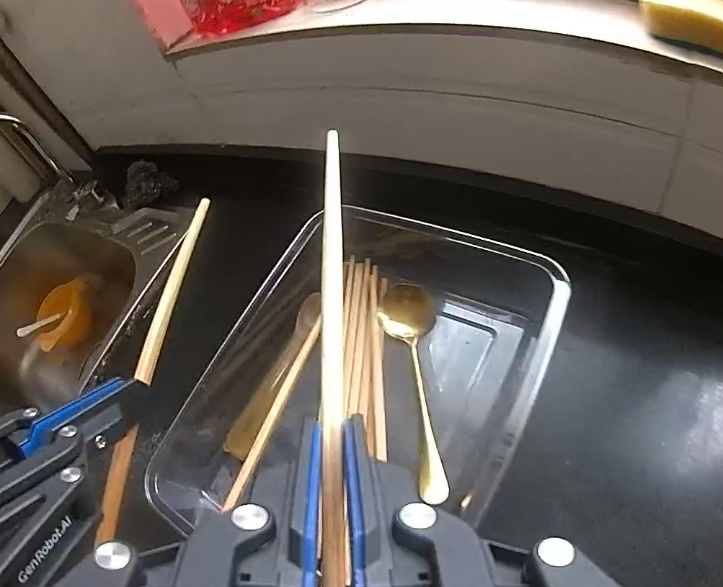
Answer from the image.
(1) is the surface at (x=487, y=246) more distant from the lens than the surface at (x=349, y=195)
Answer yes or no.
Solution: no
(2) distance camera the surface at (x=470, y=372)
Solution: 0.300 m
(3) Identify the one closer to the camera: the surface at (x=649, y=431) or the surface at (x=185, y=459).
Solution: the surface at (x=649, y=431)
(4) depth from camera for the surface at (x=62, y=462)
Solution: 0.109 m
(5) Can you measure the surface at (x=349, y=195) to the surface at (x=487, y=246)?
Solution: 0.172 m
